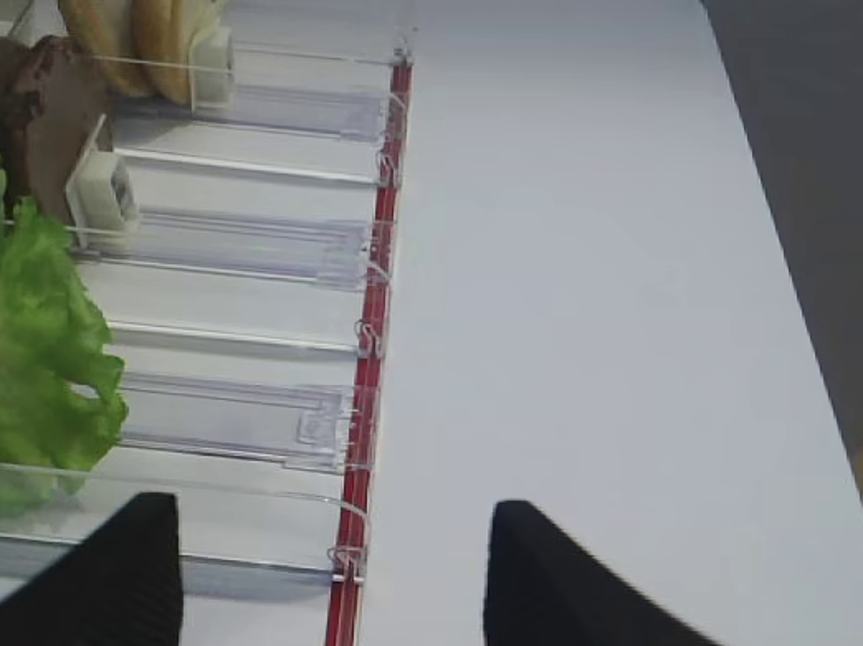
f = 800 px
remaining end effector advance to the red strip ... 13.8 cm
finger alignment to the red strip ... 0.2 cm to the right, 11.7 cm down
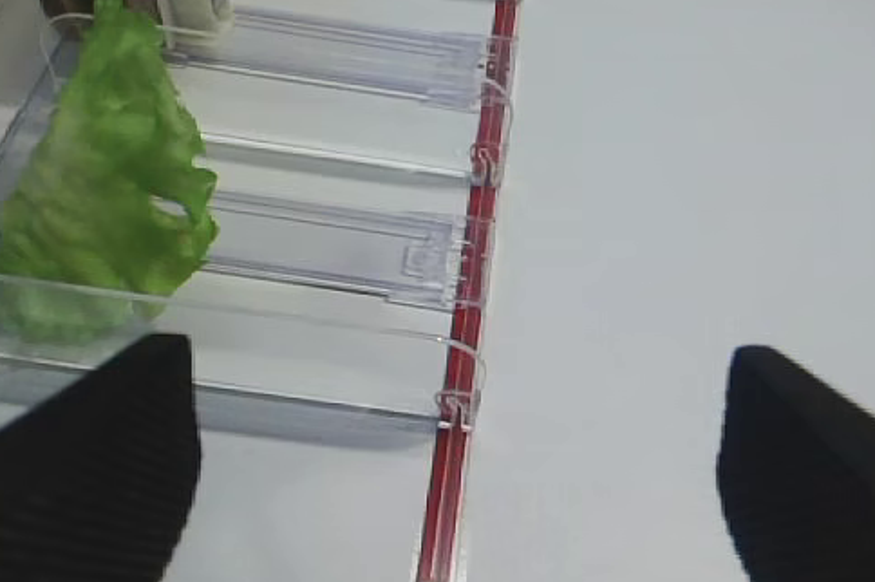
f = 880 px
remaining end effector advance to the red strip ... 12.3 cm
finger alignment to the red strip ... 0.8 cm to the left, 12.4 cm down
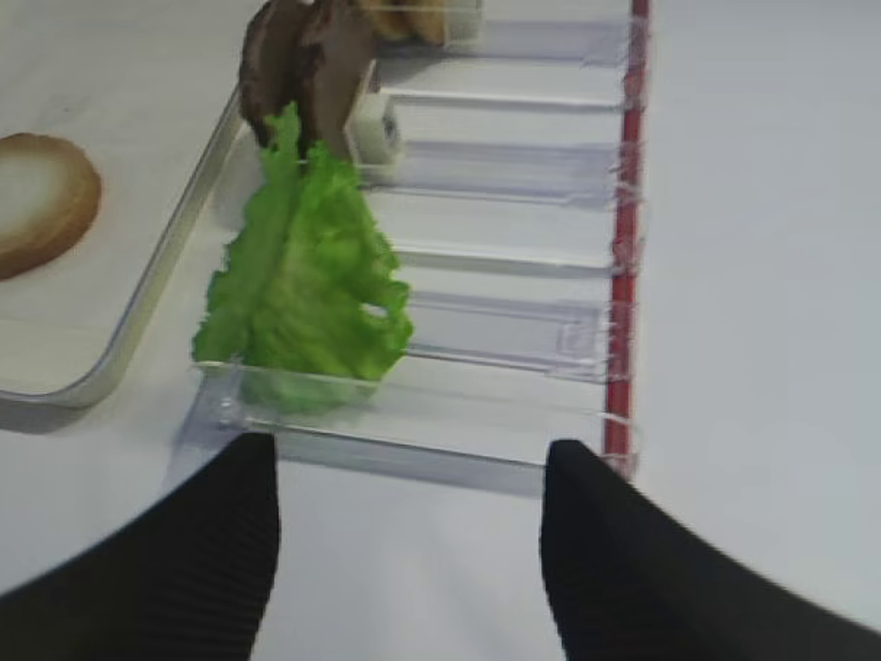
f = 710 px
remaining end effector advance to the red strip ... 14.7 cm
